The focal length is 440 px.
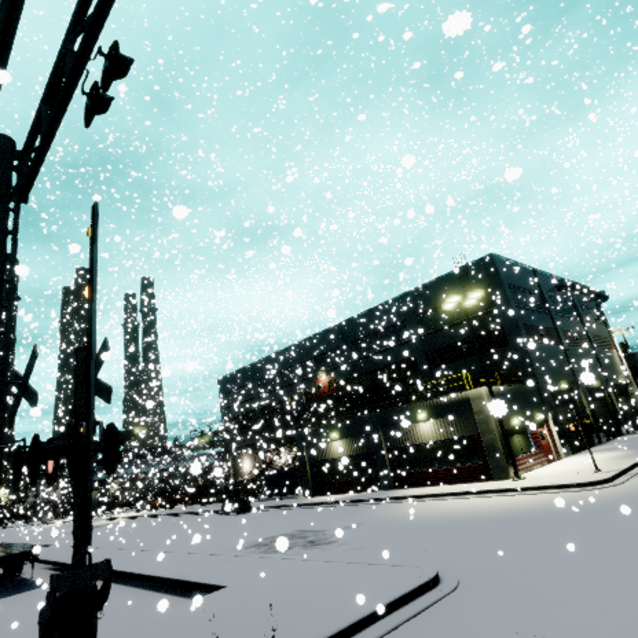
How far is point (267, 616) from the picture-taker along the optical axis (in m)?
9.47

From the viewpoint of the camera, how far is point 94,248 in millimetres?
7144

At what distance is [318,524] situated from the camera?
73.6ft

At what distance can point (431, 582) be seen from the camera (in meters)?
10.1

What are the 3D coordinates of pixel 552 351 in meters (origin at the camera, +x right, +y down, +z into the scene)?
(18.33, 2.45, 35.81)

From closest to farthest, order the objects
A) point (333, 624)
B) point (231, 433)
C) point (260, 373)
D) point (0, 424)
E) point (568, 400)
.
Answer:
point (0, 424) → point (333, 624) → point (568, 400) → point (260, 373) → point (231, 433)

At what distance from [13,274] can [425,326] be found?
34.1 m

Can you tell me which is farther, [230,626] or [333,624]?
[230,626]

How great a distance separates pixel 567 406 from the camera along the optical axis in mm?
34811

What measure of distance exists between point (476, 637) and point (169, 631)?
6155 mm

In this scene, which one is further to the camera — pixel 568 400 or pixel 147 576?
pixel 568 400

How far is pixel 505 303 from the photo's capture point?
33.1m

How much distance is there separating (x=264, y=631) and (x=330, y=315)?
6270 millimetres

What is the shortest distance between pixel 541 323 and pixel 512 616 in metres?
32.1

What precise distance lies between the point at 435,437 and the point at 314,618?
20382 millimetres

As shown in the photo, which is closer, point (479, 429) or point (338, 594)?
point (338, 594)

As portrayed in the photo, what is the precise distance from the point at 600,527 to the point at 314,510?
18377 millimetres

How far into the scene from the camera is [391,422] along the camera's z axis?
30.4 metres

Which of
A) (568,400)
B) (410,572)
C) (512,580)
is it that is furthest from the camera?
(568,400)

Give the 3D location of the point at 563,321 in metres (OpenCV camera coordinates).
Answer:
(21.74, 0.07, 40.38)

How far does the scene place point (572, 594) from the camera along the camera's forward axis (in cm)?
866

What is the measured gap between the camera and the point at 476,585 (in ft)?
33.0

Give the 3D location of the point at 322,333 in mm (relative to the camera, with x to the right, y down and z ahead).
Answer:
(269, 1440, 47188)
